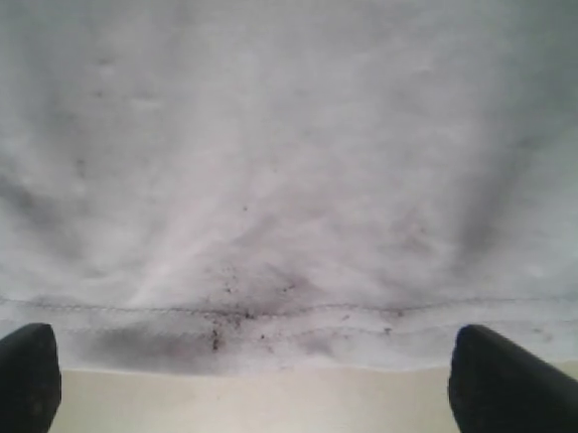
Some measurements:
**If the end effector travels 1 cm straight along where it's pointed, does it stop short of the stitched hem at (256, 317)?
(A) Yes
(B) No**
(A) Yes

